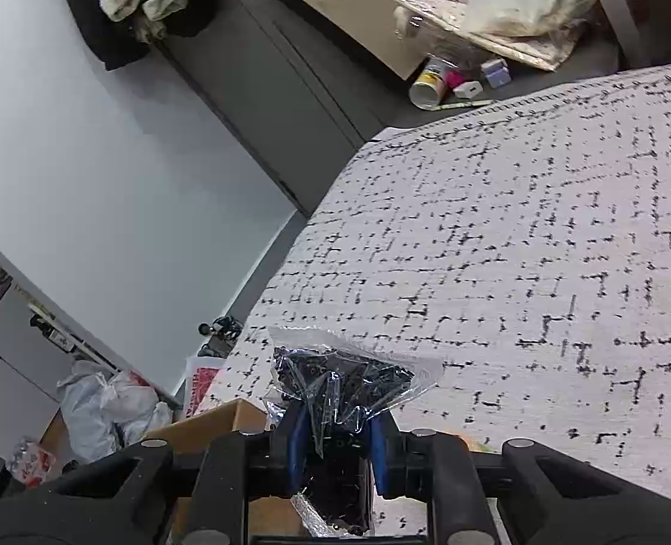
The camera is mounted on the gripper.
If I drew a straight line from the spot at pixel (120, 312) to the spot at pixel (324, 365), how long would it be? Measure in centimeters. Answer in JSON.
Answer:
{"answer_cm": 142.0}
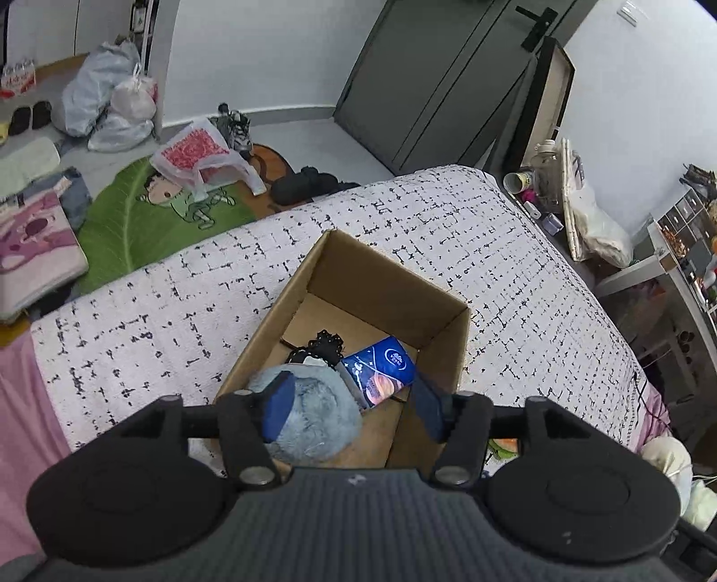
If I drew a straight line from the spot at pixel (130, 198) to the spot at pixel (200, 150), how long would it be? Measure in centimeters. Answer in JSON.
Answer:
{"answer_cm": 27.9}
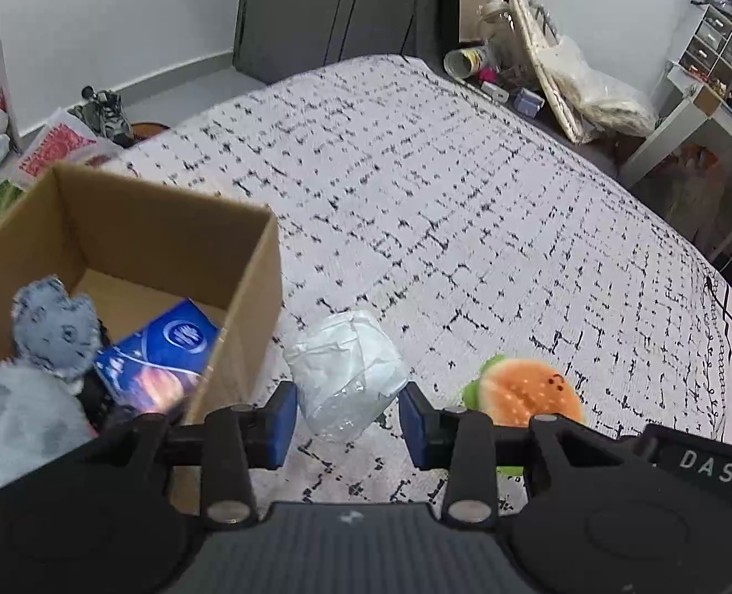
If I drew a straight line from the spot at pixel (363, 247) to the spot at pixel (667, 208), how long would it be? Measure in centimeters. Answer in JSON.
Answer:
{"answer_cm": 85.2}
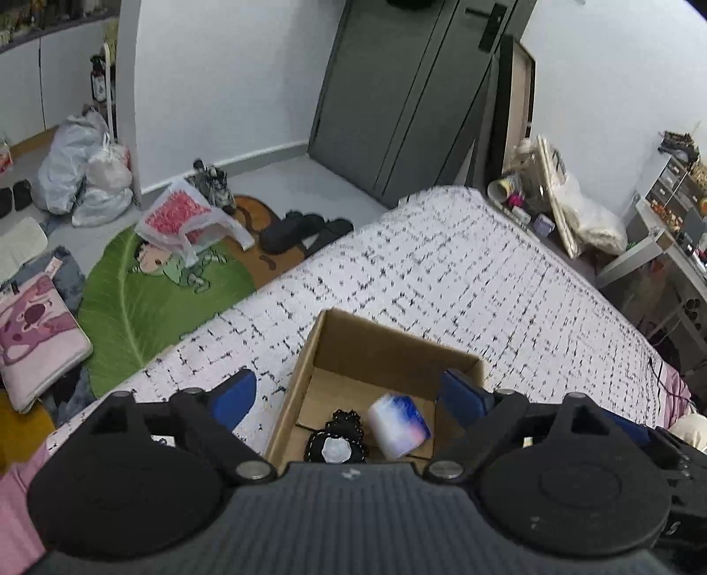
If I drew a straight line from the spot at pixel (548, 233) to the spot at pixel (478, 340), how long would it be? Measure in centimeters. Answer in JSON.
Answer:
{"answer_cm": 55.6}
